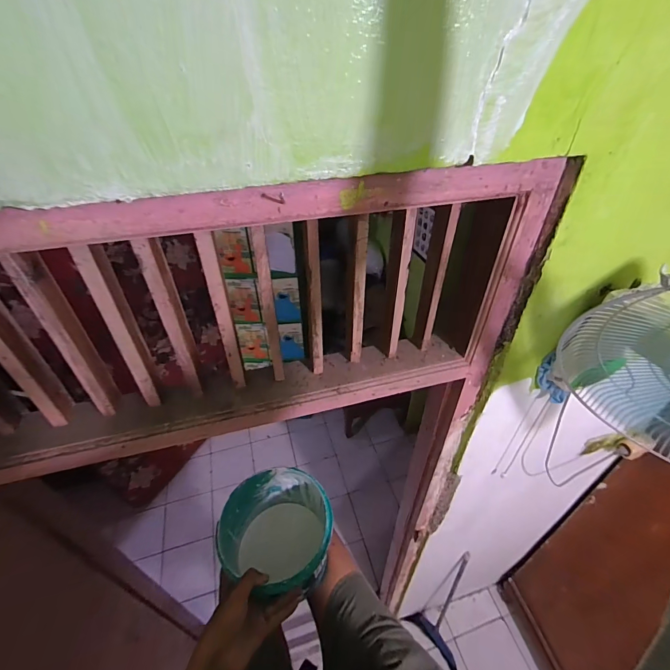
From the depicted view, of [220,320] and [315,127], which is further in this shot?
[220,320]

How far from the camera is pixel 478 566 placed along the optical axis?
217.6 cm

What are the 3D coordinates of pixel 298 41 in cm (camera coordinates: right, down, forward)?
(-2.9, -23.3, 27.7)

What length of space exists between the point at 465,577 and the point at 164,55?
275.1 cm

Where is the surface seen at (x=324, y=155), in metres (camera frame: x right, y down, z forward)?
(-0.010, -0.173, 0.337)

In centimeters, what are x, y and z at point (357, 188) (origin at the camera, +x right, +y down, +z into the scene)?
(2.5, -16.3, 38.9)

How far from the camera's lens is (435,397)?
865 mm

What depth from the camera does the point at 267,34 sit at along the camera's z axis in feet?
0.884

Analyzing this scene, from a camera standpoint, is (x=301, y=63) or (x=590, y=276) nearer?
(x=301, y=63)

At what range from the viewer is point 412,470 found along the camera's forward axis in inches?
42.85

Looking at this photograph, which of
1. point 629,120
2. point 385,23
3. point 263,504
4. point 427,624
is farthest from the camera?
point 427,624

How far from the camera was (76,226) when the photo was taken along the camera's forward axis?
34.3 cm

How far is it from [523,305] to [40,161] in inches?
24.28

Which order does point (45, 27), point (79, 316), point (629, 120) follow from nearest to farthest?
point (45, 27)
point (629, 120)
point (79, 316)

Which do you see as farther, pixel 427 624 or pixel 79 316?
pixel 427 624

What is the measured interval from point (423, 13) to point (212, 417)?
22.44 inches

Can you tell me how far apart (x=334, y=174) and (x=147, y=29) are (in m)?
0.176

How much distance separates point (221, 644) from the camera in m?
0.417

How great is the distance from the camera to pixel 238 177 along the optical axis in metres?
0.332

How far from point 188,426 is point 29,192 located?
383mm

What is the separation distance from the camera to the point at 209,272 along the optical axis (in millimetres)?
465

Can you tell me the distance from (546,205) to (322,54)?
0.353 m

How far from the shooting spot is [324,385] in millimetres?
620
